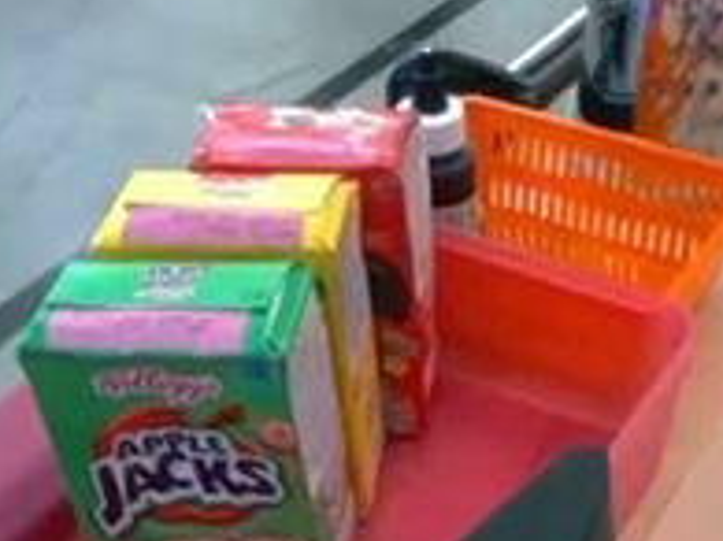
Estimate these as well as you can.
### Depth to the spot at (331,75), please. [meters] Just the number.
2.53

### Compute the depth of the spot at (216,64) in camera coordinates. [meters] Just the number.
2.61

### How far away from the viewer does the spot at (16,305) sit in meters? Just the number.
2.01

